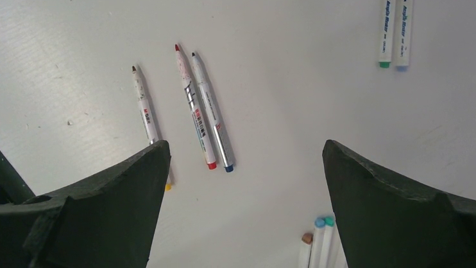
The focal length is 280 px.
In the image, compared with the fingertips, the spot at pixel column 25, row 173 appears lower.
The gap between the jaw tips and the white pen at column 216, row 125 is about 5.7 inches.
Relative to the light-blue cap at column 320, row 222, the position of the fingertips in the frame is higher.
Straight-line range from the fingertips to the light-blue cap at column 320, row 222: 9.3 inches.
